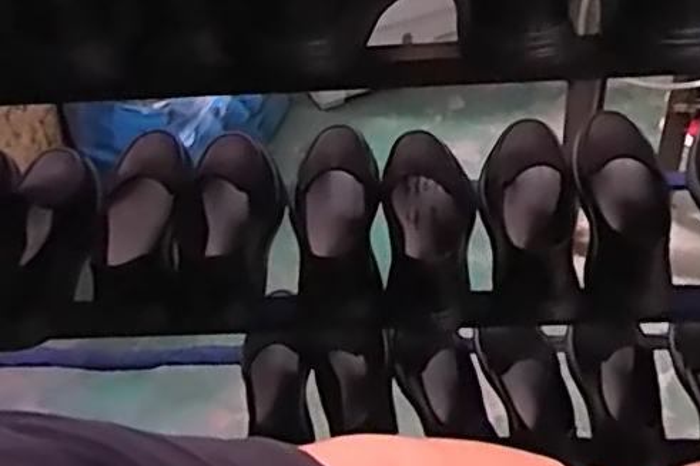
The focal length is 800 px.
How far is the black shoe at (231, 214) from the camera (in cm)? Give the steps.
Edge pixels: (248, 136), (203, 318)
Actual size across the line of sight ≈ 20.5 cm
Size in pixels = √((248 - 203)² + (318 - 136)²) = 187 px
Distance = focal length · actual size / size in pixels = 800 · 20.5 / 187 = 87.7 cm
